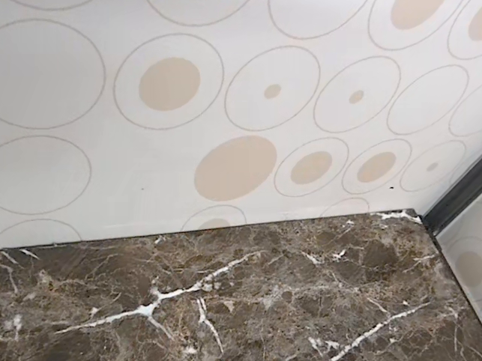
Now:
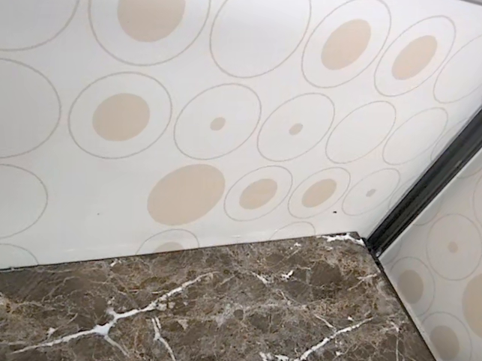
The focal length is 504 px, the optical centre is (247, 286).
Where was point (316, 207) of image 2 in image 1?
[372, 182]
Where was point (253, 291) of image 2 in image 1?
[303, 272]
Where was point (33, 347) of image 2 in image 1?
[76, 328]
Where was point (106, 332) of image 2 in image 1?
[150, 313]
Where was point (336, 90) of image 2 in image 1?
[403, 53]
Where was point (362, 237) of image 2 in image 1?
[419, 215]
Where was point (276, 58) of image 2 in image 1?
[341, 16]
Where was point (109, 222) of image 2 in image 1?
[154, 197]
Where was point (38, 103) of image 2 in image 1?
[82, 69]
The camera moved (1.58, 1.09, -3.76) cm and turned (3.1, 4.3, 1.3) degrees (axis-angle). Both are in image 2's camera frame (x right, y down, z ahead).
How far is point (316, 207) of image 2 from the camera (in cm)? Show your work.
In image 1: (372, 182)
Lens distortion: small, but non-square pixels can throw off triangulation
Depth ≈ 79.4 cm
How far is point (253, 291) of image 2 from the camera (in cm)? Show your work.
In image 1: (303, 272)
Lens distortion: small
Corrected for the turn = (303, 272) rotated by (-3.1, -4.3, -1.3) degrees = (265, 298)
Parallax in x = 265 - 253 = 12 px
Pixels from centre = 265 - 247 = 18 px
Depth = (focal length × move right - pixels from centre × move ahead) / parallax = (504 × 1.58 - 18 × (-3.76)) / 12 = (796.32 - (-67.68)) / 12 = 864 / 12 = 72.0 cm
